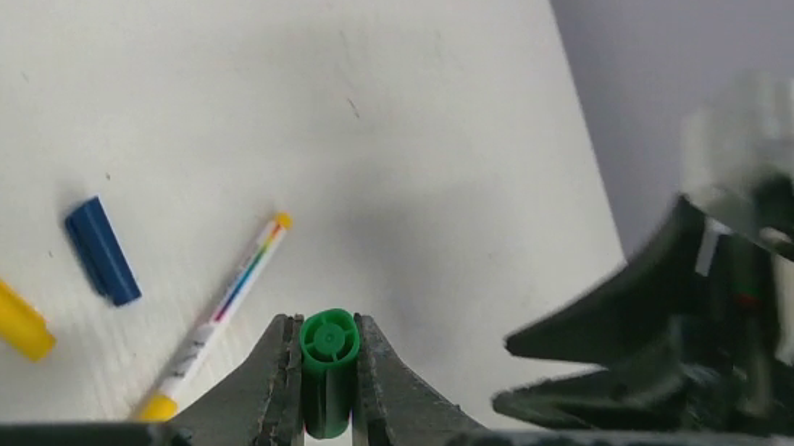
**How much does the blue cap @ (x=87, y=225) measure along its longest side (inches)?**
1.6

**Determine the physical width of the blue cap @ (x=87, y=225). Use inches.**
0.6

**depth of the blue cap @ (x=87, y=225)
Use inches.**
8.2

